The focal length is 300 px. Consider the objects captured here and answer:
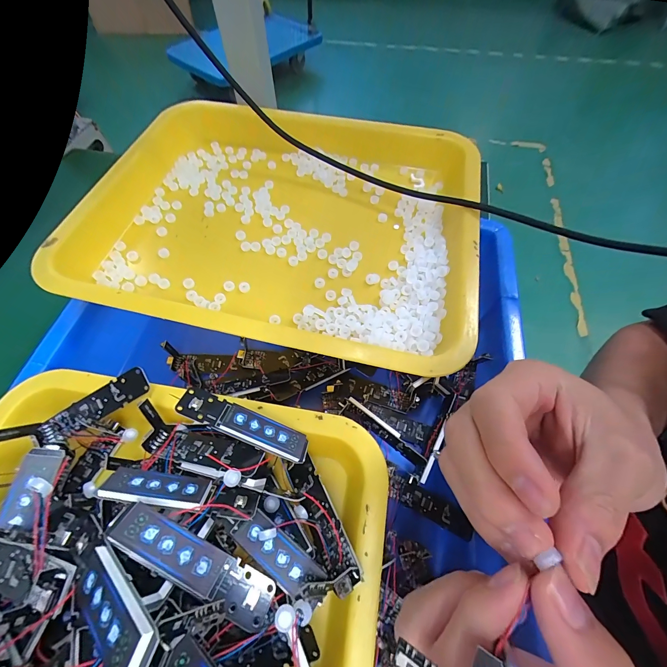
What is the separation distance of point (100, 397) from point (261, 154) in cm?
28.0

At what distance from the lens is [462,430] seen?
131 millimetres

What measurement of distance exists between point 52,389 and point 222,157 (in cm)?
26.8

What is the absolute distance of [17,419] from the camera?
20.1cm

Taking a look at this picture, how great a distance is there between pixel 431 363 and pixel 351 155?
9.69 inches

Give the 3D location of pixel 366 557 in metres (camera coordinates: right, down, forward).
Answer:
(0.017, 0.118, 0.160)

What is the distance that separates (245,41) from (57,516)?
44.3cm

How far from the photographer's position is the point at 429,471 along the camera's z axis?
0.775 ft

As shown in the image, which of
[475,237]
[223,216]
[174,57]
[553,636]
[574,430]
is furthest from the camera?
[174,57]

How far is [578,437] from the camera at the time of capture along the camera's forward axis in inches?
5.18

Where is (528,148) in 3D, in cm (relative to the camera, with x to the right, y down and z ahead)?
(114.5, -108.6, 179.1)

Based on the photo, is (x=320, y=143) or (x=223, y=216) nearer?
(x=223, y=216)

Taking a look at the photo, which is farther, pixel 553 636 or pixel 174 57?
pixel 174 57

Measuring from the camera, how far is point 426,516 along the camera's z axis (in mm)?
236

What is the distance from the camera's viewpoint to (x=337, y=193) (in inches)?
11.98

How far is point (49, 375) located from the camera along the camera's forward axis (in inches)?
8.35

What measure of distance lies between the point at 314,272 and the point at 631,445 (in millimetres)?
220

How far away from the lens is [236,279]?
0.843ft

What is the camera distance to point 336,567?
0.159 metres

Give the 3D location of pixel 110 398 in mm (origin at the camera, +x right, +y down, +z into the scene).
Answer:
(-146, 42, 199)

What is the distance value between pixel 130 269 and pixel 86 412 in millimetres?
121

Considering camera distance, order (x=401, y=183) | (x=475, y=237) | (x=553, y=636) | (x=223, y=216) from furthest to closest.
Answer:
(x=401, y=183), (x=223, y=216), (x=475, y=237), (x=553, y=636)

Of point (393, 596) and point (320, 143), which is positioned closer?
point (393, 596)
